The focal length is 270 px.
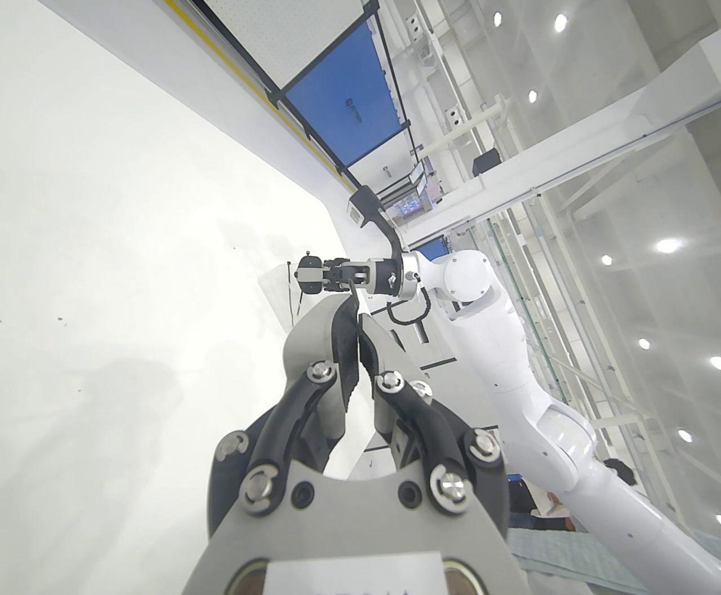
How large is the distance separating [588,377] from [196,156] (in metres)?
5.470

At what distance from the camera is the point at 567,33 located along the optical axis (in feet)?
8.526

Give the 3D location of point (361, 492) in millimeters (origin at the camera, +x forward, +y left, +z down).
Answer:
(61, -1, 43)

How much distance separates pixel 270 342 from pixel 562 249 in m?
4.836

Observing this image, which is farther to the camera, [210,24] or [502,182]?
[502,182]

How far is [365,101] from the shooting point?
2.253 meters

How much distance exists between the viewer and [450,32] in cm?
362.1

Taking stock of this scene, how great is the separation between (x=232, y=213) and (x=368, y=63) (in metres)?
2.449

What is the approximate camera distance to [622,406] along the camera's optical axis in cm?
363.1

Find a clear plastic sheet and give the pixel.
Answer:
(276, 292)

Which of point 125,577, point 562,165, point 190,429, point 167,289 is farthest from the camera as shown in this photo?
point 562,165

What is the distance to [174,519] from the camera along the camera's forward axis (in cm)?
18.3

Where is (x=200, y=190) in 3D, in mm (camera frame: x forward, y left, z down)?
(328, 203, -160)

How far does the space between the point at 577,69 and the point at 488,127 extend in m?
1.175

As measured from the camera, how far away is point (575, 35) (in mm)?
2535

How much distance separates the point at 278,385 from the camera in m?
0.327

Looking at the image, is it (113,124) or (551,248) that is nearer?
(113,124)

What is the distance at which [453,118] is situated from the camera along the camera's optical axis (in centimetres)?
371.1
